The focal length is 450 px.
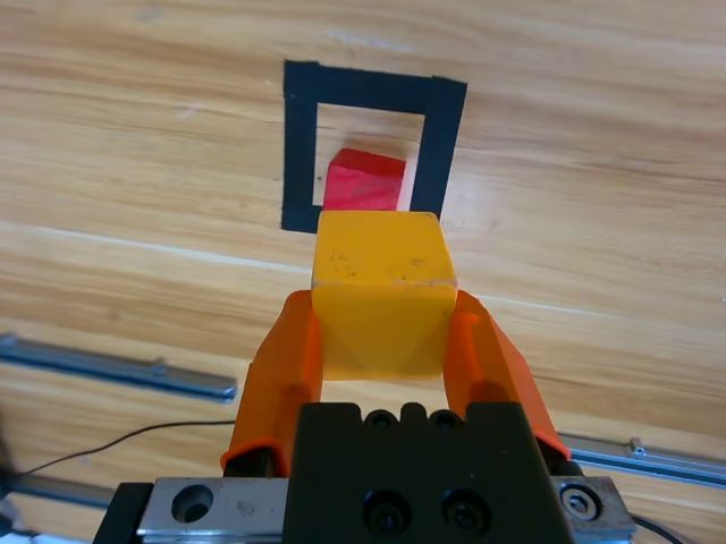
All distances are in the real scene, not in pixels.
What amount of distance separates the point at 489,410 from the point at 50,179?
1.113 feet

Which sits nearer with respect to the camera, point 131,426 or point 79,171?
point 79,171

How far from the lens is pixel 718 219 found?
25.9 cm

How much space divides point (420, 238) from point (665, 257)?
216 millimetres

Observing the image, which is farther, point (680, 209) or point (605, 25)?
point (680, 209)

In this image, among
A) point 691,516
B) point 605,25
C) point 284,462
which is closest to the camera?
point 284,462

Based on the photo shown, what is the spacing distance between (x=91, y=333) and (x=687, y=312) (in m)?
0.449

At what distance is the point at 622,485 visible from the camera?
37.4 cm

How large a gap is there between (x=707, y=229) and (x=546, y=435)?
24.9cm

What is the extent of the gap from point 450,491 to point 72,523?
624 millimetres

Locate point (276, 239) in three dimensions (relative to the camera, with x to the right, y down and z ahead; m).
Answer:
(-0.059, -0.028, 0.304)

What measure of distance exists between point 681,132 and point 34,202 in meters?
0.415

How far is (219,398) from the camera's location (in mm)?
363

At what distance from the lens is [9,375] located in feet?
1.333

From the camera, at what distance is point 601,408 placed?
1.108ft

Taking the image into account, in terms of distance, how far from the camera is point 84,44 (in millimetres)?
258

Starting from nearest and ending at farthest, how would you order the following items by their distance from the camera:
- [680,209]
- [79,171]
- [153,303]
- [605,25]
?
1. [605,25]
2. [680,209]
3. [79,171]
4. [153,303]

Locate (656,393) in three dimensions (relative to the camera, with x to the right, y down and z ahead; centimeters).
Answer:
(21.7, 8.3, 32.5)

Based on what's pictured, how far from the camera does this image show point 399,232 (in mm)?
143

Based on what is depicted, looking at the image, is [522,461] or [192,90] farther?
[192,90]

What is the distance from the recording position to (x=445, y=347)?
0.138 meters

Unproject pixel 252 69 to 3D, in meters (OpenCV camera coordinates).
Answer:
(-0.063, -0.121, 0.253)

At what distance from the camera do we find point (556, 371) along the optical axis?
32.6cm
